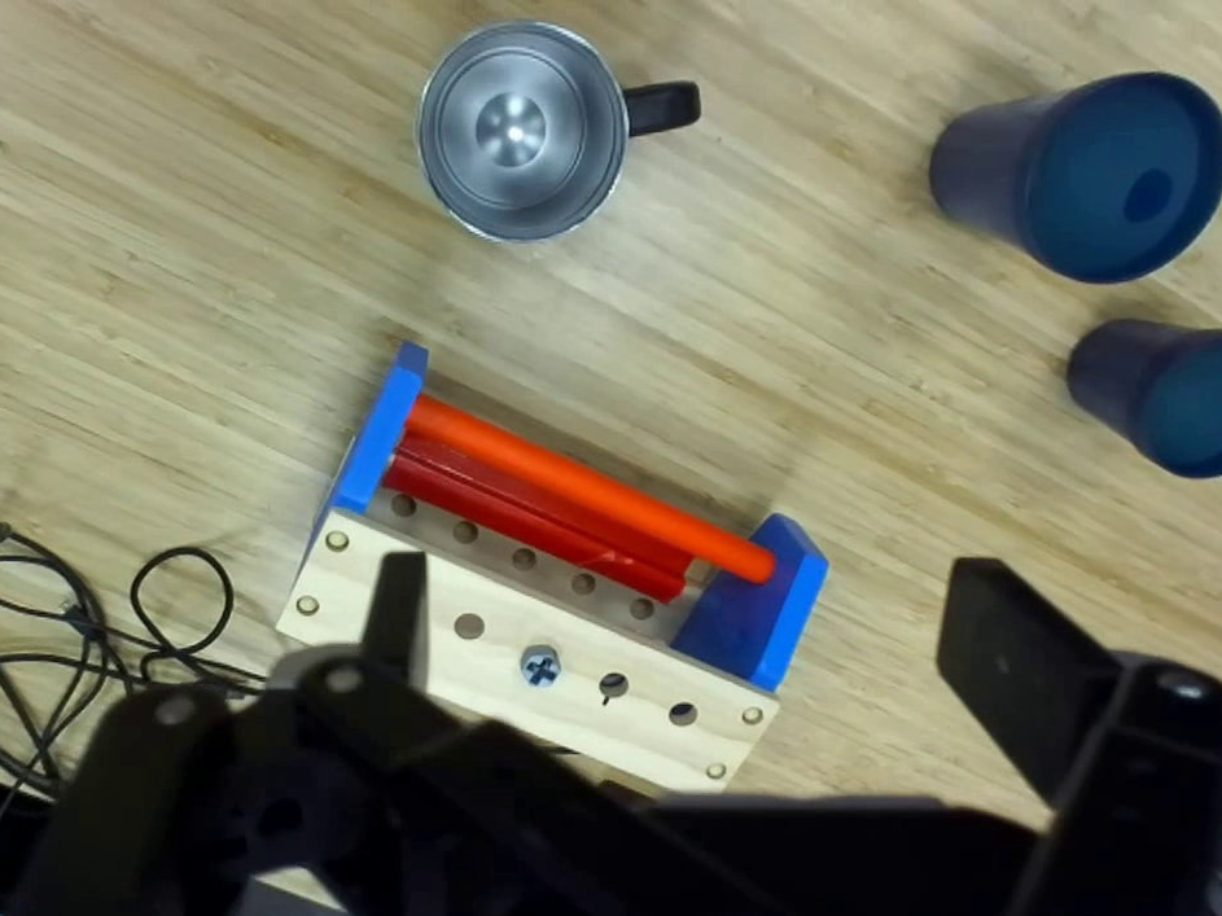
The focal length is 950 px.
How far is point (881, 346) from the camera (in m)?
0.55
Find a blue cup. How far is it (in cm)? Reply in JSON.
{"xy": [1081, 172], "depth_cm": 41.6}
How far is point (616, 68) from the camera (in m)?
0.49
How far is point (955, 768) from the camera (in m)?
0.67
